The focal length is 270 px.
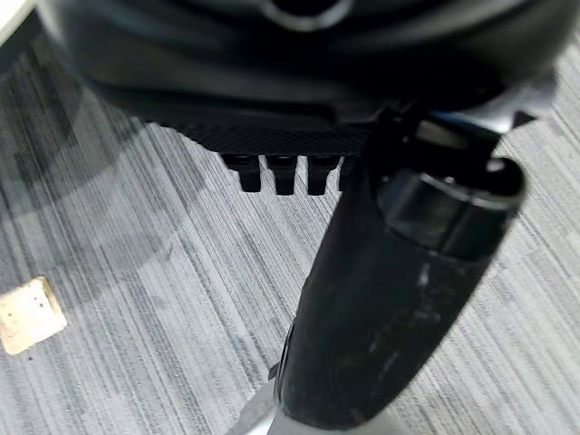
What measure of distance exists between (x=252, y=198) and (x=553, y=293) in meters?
0.767

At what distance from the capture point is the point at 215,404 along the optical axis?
54.2cm

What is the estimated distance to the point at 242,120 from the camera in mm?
63

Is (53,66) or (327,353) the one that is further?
(53,66)

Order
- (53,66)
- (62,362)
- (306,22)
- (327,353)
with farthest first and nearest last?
(53,66)
(62,362)
(327,353)
(306,22)

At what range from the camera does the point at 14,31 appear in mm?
267

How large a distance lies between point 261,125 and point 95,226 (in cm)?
69.7

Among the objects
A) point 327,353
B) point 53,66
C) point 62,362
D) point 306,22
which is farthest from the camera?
point 53,66

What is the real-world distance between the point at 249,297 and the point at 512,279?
629 millimetres

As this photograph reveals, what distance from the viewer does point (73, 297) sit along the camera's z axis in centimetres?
56.2

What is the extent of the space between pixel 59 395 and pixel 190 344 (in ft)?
0.827

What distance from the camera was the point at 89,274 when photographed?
577 mm

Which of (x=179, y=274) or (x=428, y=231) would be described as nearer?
(x=428, y=231)

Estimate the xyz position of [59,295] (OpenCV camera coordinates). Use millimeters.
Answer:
(-500, 136, 560)

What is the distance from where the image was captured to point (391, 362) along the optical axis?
2.71 inches

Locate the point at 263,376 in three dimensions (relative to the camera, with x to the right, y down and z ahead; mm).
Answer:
(-83, 301, 564)

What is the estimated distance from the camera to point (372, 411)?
78 millimetres

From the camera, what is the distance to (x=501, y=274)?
672mm

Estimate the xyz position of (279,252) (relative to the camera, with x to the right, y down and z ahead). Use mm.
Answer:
(-56, 54, 631)

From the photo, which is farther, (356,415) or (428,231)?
(356,415)

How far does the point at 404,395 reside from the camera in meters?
0.575

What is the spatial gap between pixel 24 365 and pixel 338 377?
2.432ft
